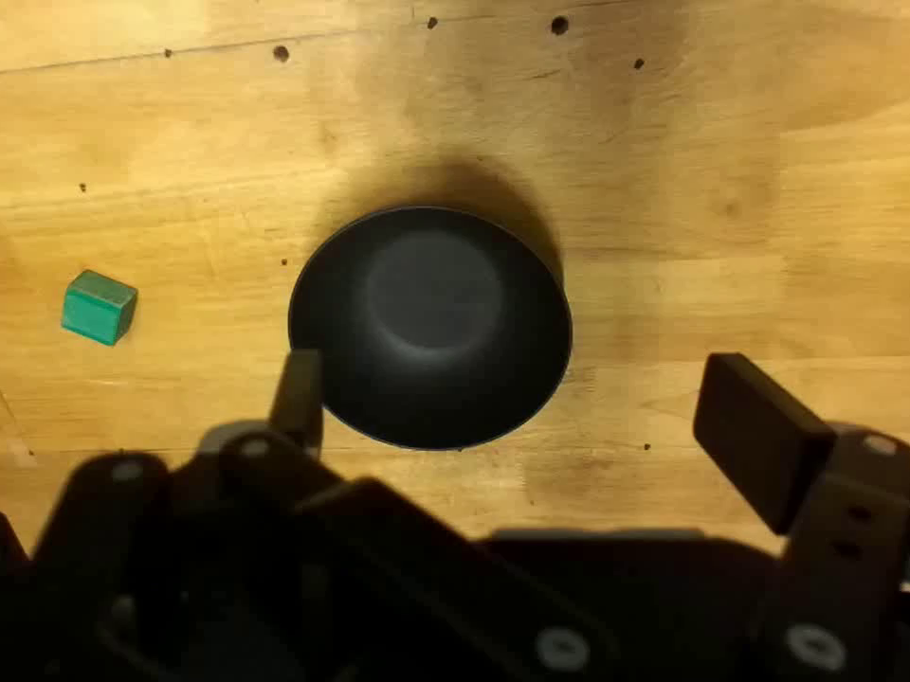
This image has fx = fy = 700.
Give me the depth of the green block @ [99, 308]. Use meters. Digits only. 0.51
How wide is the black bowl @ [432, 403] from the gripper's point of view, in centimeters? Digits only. 18
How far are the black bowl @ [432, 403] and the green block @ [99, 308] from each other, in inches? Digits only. 10
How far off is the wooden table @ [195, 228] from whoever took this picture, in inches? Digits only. 20
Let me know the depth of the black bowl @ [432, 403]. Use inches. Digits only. 20
